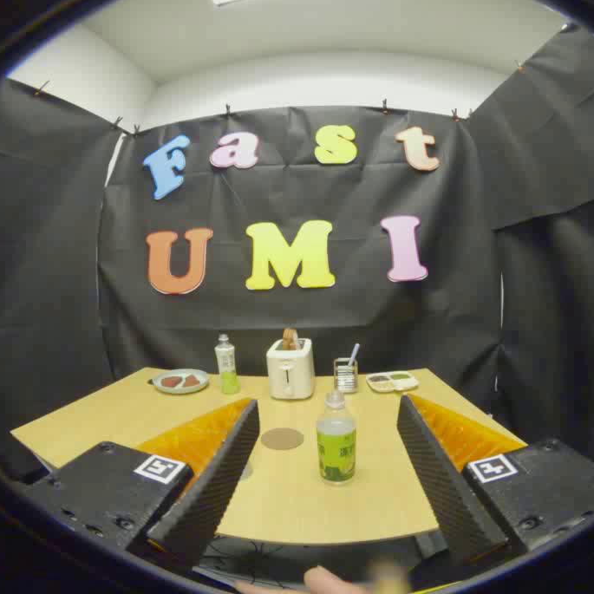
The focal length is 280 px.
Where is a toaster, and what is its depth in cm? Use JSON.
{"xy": [290, 368], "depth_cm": 76.0}
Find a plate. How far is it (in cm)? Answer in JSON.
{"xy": [179, 381], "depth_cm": 80.3}
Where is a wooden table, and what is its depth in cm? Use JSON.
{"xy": [116, 416], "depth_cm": 48.5}
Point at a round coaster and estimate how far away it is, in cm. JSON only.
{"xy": [282, 439], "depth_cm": 52.6}
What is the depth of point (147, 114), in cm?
112.2
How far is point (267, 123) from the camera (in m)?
1.090
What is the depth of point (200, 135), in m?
1.072
